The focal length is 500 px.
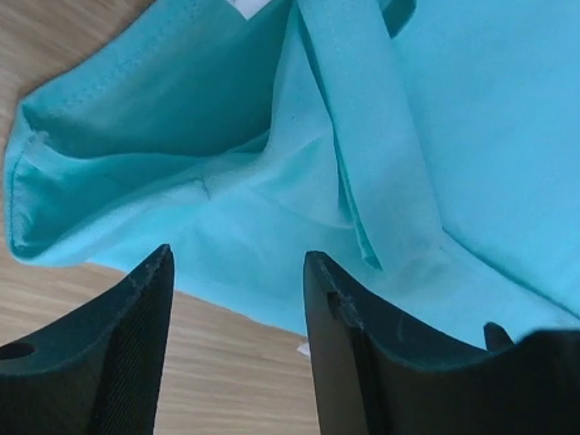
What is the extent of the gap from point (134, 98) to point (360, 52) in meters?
0.081

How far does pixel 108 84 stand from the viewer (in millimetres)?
163

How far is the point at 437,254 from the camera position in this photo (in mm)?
311

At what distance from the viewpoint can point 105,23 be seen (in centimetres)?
15.1

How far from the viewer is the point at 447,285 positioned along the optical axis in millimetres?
351

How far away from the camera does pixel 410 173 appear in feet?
0.762

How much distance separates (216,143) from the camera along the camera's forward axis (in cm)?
19.6

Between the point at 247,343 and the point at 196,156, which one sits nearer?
the point at 196,156

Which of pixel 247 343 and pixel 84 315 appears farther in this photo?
pixel 247 343

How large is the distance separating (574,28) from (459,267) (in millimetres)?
162

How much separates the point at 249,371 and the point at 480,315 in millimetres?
195

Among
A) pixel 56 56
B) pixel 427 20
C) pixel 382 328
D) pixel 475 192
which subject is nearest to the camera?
pixel 382 328

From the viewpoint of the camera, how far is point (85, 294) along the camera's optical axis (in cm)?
22.5

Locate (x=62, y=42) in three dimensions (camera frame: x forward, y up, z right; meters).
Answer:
(0.149, 0.055, -0.072)

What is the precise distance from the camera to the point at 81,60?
0.510 ft

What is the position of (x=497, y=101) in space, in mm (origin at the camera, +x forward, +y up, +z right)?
(250, 57, 102)

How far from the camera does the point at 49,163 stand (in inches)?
6.62

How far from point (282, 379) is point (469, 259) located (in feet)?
0.499

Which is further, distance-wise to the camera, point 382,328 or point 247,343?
point 247,343

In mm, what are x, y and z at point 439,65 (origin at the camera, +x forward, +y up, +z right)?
(219, 67, 65)

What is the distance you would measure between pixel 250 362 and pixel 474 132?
0.193 m

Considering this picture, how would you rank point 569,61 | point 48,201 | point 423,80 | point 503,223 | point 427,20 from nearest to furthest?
point 48,201, point 427,20, point 423,80, point 569,61, point 503,223
